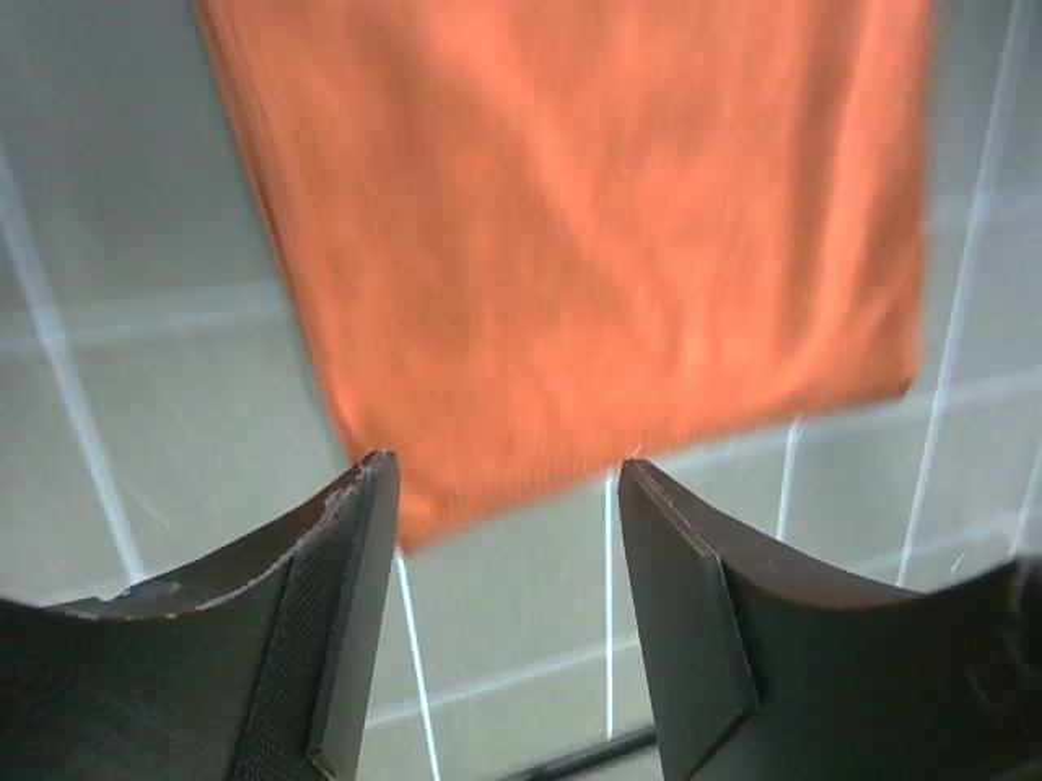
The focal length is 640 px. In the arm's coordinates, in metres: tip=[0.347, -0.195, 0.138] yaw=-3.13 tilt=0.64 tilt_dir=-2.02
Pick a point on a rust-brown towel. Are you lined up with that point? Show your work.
Rust-brown towel: pixel (583, 235)
Going straight down, the gripper lands at: (417, 351)
Error right in the picture ≈ 0.069 m
Error up in the picture ≈ 0.044 m
Picture right, in the arm's axes = (cos(yaw), sin(yaw)) = (cos(-3.13), sin(-3.13)) = (-1.000, -0.012)
Picture up, in the arm's axes = (-sin(yaw), cos(yaw)) = (0.012, -1.000)
Move = error right × picture right + error up × picture up = 0.069 × (-1.000, -0.012) + 0.044 × (0.012, -1.000) = (-0.068, -0.045) m
Target = tip + move = (0.347, -0.195) + (-0.068, -0.045) = (0.279, -0.240) m
Length of the move = √((-0.068)² + (-0.045)²) = 0.082 m
Lined up (within 0.02 m)? 0.082 ≥ 0.02, so no
